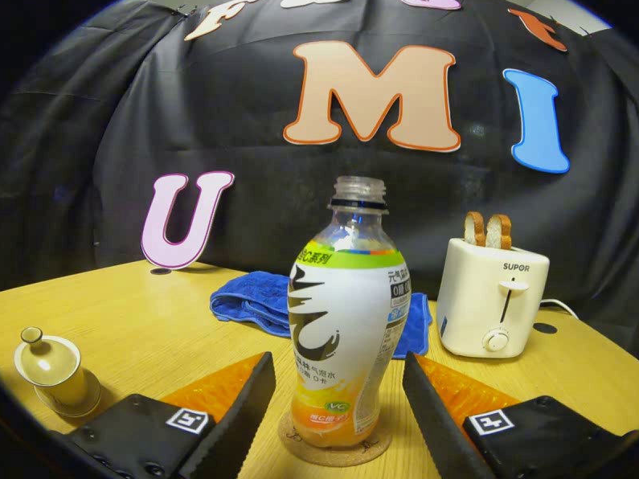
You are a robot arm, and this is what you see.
Q1. Out of the white toaster located at 492,298 and the folded blue towel located at 256,302, which is closer in?
A1. the white toaster

Q2. What is the depth value of point 320,290? A rough figure will do.
A2. about 11 cm

Q3. What distance is point 469,104 from the camera at? A rough figure will do.
A3. about 43 cm

Q4. Tell me which of point 228,395 and point 314,122 sits nearer to the lens.
A4. point 228,395

Q5. Distance of the folded blue towel located at 256,302 relative to the white toaster located at 492,298? A rough figure will do.
A5. about 35 cm

